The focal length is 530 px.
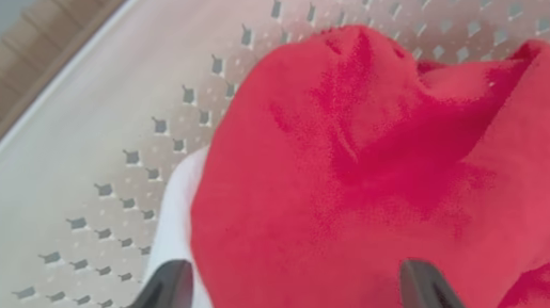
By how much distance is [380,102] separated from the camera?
13.9cm

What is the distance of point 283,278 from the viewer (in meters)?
0.133

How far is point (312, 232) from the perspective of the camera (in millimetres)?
134

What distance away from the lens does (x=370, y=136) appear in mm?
141

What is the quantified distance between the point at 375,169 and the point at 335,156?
0.039 feet

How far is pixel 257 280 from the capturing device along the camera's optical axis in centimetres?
13.4

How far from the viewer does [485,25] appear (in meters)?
0.188

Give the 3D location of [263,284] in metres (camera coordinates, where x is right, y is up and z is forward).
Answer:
(-0.003, -0.034, 0.134)

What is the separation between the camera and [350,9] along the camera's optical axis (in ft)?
0.555

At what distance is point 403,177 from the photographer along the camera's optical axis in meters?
0.141

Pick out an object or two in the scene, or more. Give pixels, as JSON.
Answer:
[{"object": "red garment", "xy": [438, 184]}, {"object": "basket", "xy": [75, 184]}]

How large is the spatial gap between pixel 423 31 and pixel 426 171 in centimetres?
7.1

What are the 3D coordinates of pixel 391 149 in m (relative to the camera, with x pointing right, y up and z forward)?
(0.032, 0.001, 0.142)

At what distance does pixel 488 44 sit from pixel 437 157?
0.244ft
